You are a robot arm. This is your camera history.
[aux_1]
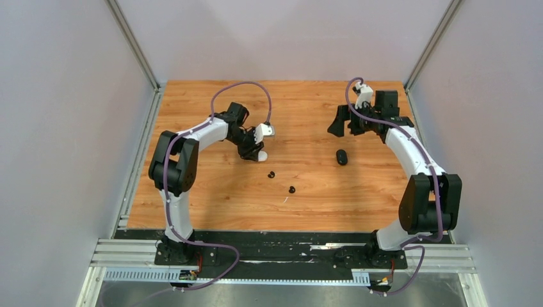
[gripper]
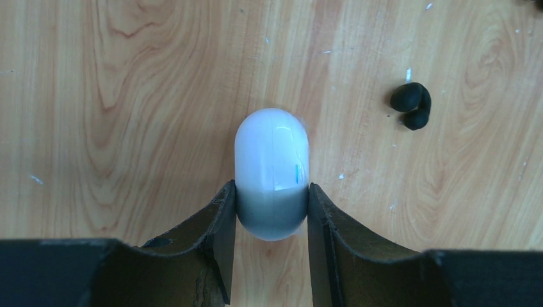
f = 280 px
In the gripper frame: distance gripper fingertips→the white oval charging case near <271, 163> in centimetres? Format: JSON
{"answer_cm": 2.5}
